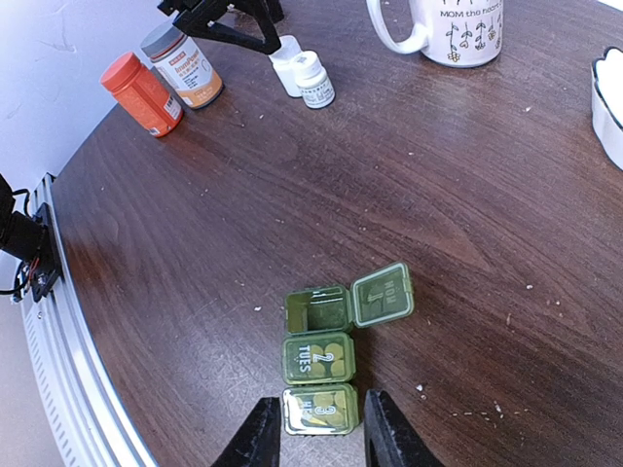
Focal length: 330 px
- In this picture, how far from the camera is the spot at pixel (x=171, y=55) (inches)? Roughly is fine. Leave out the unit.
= 12
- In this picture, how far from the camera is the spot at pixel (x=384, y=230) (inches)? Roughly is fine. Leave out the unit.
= 9
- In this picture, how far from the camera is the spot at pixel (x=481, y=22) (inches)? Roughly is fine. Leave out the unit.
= 8
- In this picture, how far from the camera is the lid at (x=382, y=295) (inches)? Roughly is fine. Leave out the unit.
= 7
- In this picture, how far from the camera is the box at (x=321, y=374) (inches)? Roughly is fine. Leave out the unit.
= 7
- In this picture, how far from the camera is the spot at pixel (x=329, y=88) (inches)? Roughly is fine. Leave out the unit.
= 11
